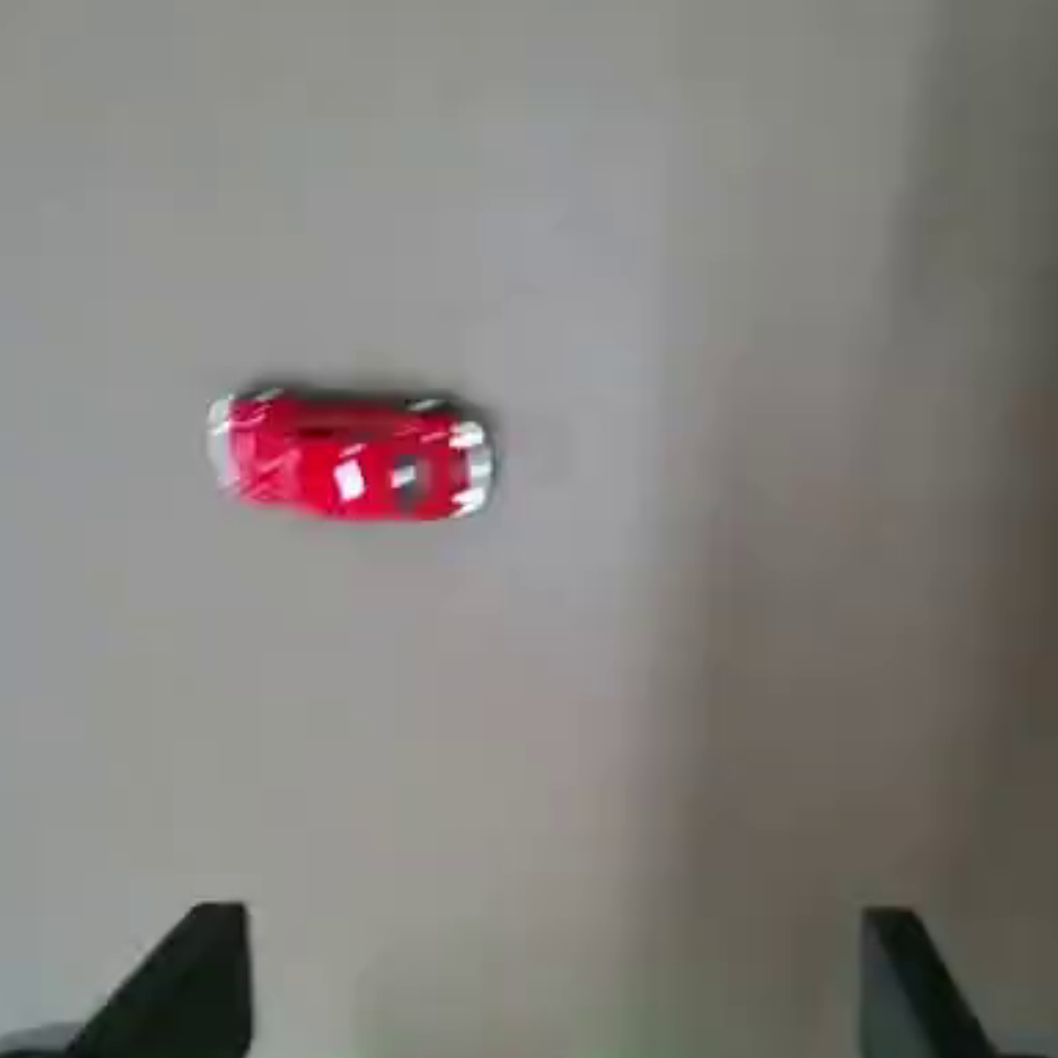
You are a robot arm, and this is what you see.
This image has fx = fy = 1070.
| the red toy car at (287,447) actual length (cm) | 12.0 |
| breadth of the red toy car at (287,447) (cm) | 4.8 |
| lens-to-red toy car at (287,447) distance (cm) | 42.8 |
